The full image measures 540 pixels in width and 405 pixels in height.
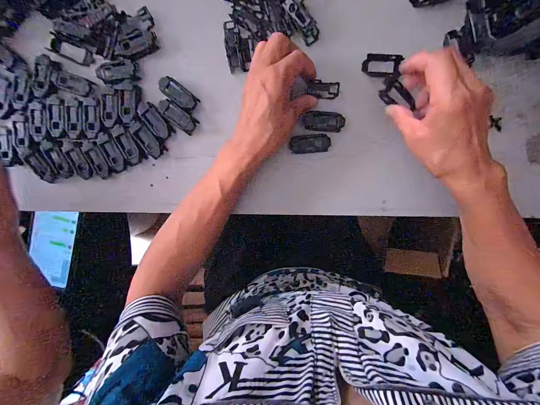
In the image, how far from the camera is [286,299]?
273 mm

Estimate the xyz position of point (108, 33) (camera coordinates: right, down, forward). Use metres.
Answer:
(-0.190, -0.199, 0.278)

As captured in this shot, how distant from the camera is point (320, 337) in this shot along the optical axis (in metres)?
0.223

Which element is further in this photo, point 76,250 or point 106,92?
point 76,250

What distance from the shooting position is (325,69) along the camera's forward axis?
29.6 centimetres

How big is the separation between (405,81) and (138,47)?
31.4cm

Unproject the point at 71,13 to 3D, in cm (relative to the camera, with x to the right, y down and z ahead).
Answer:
(-23.0, -21.9, 27.5)

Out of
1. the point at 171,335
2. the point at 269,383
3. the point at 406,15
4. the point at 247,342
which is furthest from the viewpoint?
the point at 406,15

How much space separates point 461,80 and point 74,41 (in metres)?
0.418

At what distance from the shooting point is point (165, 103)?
29.0cm

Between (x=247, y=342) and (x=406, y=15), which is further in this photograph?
(x=406, y=15)

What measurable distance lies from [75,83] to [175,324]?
12.26 inches

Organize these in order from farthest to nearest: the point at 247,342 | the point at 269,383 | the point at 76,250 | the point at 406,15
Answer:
1. the point at 76,250
2. the point at 406,15
3. the point at 247,342
4. the point at 269,383

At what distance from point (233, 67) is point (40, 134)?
256mm

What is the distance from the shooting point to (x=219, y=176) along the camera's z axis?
0.263 metres

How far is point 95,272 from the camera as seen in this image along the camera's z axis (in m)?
0.470

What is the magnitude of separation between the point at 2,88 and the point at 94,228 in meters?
0.252

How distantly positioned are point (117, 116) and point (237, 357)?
301mm

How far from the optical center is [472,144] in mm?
216

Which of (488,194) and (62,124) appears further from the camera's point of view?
(62,124)

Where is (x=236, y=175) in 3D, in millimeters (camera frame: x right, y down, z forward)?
(-37, -29, 259)

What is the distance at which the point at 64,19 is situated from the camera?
10.88 inches

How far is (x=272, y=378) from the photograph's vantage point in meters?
0.188
